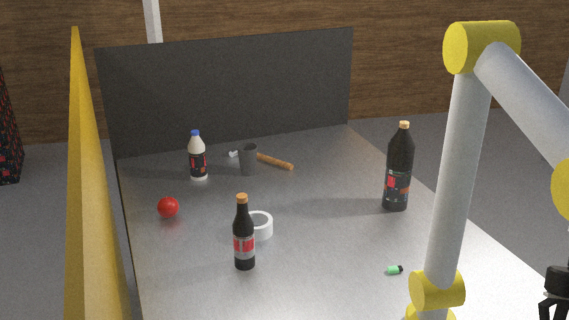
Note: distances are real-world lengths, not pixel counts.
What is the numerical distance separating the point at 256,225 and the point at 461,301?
0.688 m

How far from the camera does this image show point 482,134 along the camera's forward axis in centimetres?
92.6

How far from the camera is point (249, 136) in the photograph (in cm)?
215.3

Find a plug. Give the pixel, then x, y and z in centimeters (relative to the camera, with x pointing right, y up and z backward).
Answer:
(395, 269), at (31.0, -30.7, -134.4)

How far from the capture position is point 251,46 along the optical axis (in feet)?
6.488

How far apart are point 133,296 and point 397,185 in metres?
1.361

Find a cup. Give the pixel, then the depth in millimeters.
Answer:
[247, 158], 1805 millimeters

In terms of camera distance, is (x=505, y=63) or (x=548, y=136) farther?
(x=505, y=63)

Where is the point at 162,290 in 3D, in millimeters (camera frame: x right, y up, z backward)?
(-328, -350, -1289)

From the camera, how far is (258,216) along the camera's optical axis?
1544 mm

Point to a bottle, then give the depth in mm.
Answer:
(243, 235), 1305 mm

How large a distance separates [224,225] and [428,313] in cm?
70.6

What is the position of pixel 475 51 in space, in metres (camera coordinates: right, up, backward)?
(0.329, 0.186, -0.825)

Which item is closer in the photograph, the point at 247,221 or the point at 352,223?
the point at 247,221

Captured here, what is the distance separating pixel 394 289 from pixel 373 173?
0.657 m

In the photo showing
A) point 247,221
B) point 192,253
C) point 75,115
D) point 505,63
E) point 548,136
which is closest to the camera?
point 548,136

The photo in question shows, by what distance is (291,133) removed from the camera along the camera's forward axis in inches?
87.27

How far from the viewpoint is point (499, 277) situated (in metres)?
1.335

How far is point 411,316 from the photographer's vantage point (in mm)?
1160

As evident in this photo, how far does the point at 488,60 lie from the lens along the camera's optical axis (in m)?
0.816
